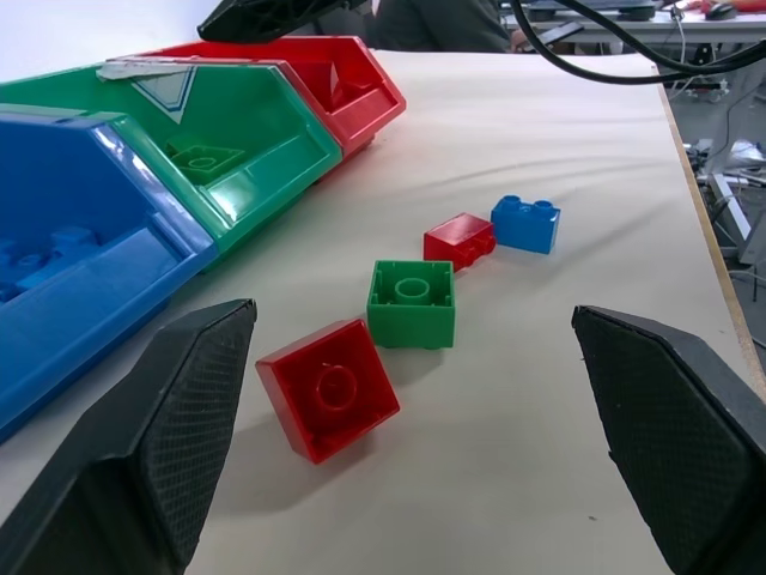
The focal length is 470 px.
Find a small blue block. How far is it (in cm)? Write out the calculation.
Location: (524, 227)
Endpoints: (490, 218), (556, 229)
Apparent size = sqrt((556 - 490)**2 + (229 - 218)**2) = 67 px
True size ~ 3.3 cm
Distance from the camera = focal length * true size / apparent size = 470 * 3.3 / 67 = 23.1 cm
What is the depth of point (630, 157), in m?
0.348
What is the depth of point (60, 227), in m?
0.222
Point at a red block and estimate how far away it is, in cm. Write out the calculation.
Location: (326, 382)
Endpoints: (278, 416), (382, 365)
Apparent size = sqrt((382 - 278)**2 + (416 - 365)**2) = 116 px
True size ~ 3.5 cm
Distance from the camera = focal length * true size / apparent size = 470 * 3.5 / 116 = 14.2 cm
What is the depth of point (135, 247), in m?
0.178
